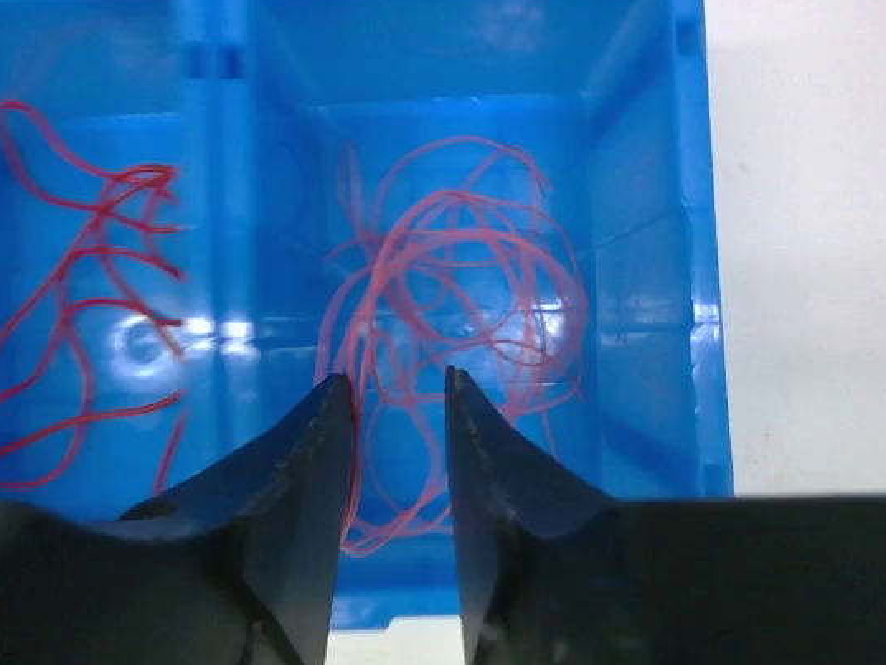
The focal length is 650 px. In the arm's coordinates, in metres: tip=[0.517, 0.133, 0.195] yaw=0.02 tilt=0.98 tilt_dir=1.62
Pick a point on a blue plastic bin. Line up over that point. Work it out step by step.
Blue plastic bin: pixel (231, 66)
Going straight down, the gripper lands at: (424, 379)
Gap right in the image: about -0.055 m
Gap up in the image: about 0.098 m
Image right, in the arm's axes = (cos(yaw), sin(yaw)) = (cos(0.02), sin(0.02)) = (1.000, 0.020)
Image up, in the arm's axes = (-sin(yaw), cos(yaw)) = (-0.020, 1.000)
Move = gap right * image right + gap up * image up = -0.055 * (1.000, 0.020) + 0.098 * (-0.020, 1.000) = (-0.057, 0.097) m
New position = tip + move = (0.517, 0.133) + (-0.057, 0.097) = (0.460, 0.230) m
Length of the move = sqrt((-0.057)^2 + 0.097^2) = 0.113 m
Already lined up (within 0.02 m)? 0.113 >= 0.02, so no
